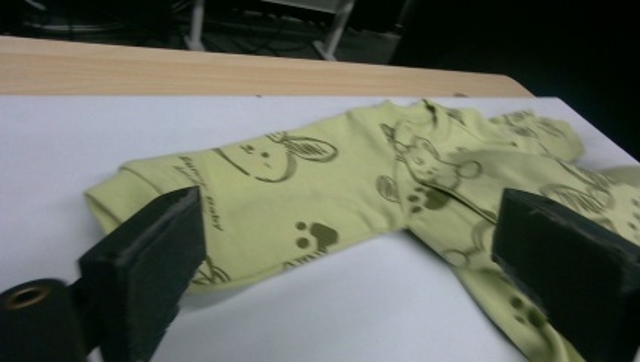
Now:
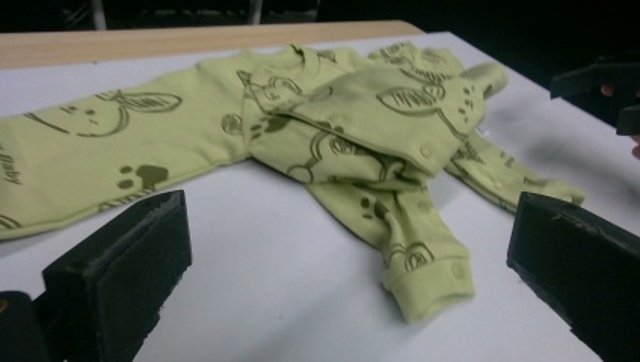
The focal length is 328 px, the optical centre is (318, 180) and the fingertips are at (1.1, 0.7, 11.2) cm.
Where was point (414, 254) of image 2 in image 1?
out of view
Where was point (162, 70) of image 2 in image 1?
[313, 112]
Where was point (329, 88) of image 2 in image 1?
[475, 162]
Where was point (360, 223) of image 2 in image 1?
[513, 326]
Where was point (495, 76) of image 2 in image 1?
out of view
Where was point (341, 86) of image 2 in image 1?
[492, 166]
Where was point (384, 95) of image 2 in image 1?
[547, 191]
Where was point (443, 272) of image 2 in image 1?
out of view
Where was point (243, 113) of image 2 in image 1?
[397, 178]
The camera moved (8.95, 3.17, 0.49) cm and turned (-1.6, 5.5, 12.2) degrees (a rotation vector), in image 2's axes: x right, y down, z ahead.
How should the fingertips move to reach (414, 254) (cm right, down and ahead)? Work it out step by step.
Match in image 1: out of view, so can't triangulate
Depth ≈ 18.2 cm
Right of the camera = (x - centre x) · depth / focal length = (414 - 318) · 18.2 / 328 = 5.3 cm
Down from the camera = (y - centre y) · depth / focal length = (254 - 180) · 18.2 / 328 = 4.1 cm
Offset = (right, down, depth) - fingertips = (5.3, 4.1, 18.2) - (1.1, 0.7, 11.2) = (4.2, 3.4, 7.0) cm
Would closing now pinch that exact spot? no
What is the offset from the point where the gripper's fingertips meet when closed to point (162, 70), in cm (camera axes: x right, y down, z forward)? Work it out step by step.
Match in image 1: (313, 112)
Lens distortion: small
Without the rotation = (313, 112) rotated by (1.6, -5.5, -12.2) degrees = (266, 108)
Disparity in x = 266 - 162 = 104 px
Pixels from centre = 266 - 318 = -52 px
Depth = (focal length · move right - pixels from centre · move ahead) / disparity = (328 · 8.95 - (-52) · 0.49) / 104 = (2935.6 - (-25.48)) / 104 = 2961.08 / 104 = 28.5 cm
Right of the camera = (x - centre x) · depth / focal length = (162 - 318) · 28.5 / 328 = -13.6 cm
Down from the camera = (y - centre y) · depth / focal length = (70 - 180) · 28.5 / 328 = -9.6 cm
Offset = (right, down, depth) - fingertips = (-13.6, -9.6, 28.5) - (1.1, 0.7, 11.2) = (-14.7, -10.3, 17.3) cm
Would closing now pinch that exact spot? no
